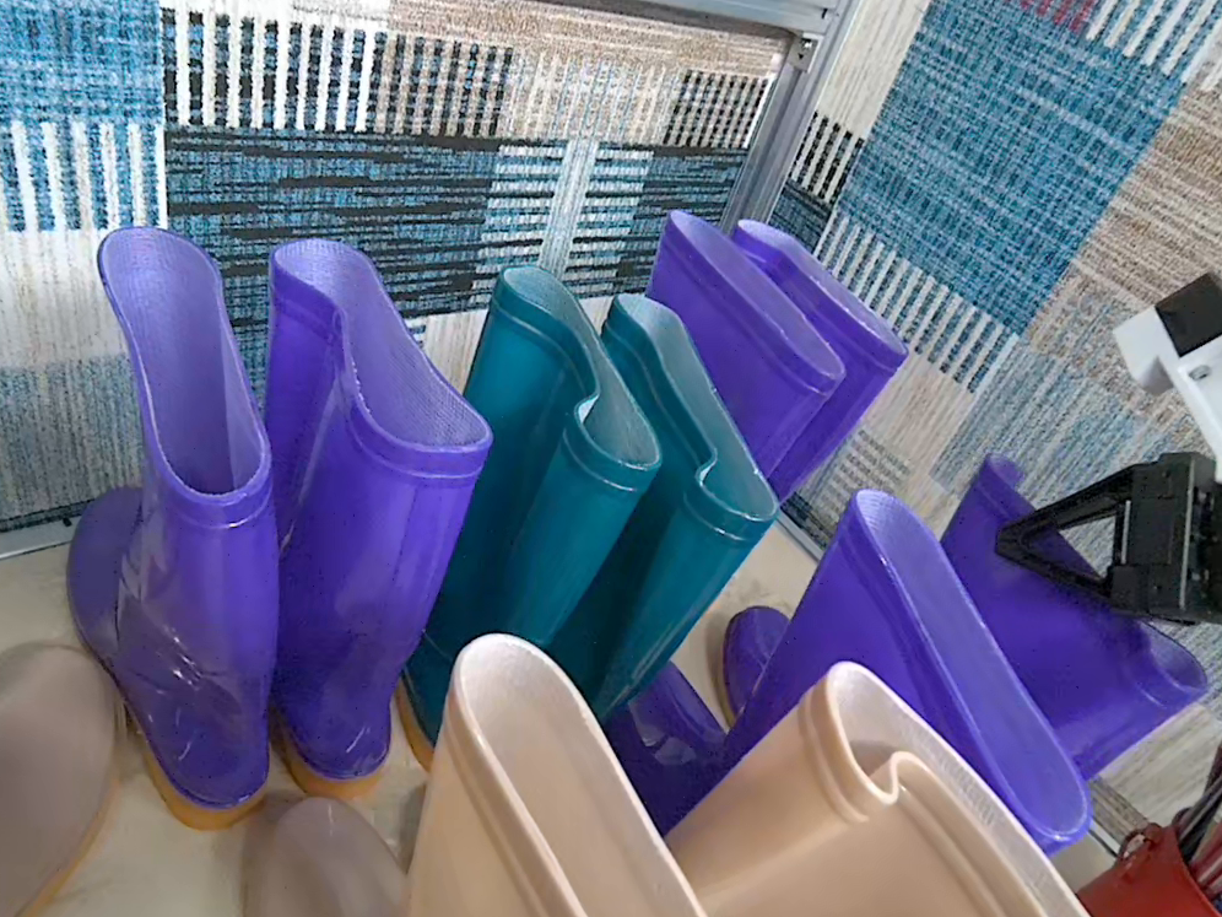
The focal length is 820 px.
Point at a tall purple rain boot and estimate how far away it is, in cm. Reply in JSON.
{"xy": [176, 545], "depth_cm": 30.0}
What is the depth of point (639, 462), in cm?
36.4
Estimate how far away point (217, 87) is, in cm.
49.3
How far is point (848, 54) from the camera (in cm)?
76.2
